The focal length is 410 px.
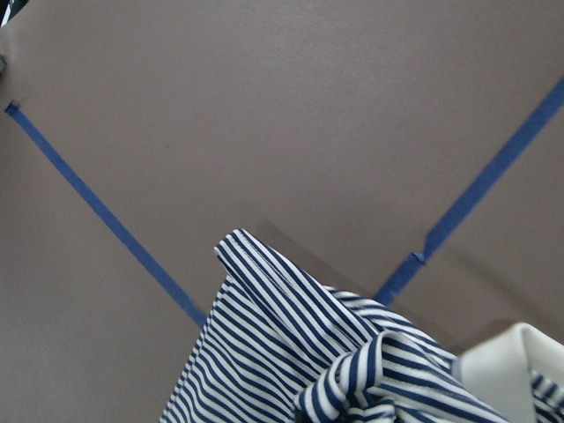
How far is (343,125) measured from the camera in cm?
26.6

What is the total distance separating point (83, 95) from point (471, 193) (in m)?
0.308

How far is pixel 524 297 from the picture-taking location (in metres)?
0.222

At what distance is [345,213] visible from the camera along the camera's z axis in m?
0.259

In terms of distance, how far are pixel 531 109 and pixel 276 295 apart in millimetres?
182

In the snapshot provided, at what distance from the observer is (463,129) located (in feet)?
0.792

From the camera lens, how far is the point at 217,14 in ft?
1.008

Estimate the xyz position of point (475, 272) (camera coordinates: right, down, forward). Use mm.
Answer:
(109, 36, 231)

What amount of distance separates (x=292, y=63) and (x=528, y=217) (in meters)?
0.177

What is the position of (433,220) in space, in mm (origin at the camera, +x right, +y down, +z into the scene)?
(89, 6, 241)

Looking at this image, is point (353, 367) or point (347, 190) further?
point (347, 190)

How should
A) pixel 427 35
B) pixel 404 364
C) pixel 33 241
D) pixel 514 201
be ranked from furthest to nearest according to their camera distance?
pixel 33 241 > pixel 427 35 > pixel 514 201 > pixel 404 364

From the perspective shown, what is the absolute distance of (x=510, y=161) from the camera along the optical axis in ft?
0.759

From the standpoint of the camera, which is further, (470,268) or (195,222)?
(195,222)

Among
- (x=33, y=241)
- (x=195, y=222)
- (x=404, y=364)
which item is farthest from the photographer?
(x=33, y=241)

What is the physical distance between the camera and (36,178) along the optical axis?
0.348 meters

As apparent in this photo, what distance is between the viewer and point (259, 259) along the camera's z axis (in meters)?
0.256

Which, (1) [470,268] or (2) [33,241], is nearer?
(1) [470,268]

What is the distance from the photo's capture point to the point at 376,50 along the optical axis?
0.866 ft

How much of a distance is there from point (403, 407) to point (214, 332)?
0.131 meters

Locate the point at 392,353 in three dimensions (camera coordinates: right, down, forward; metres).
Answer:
(0.052, 0.068, 0.194)

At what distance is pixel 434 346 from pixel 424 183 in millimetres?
94

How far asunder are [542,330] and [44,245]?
359 mm
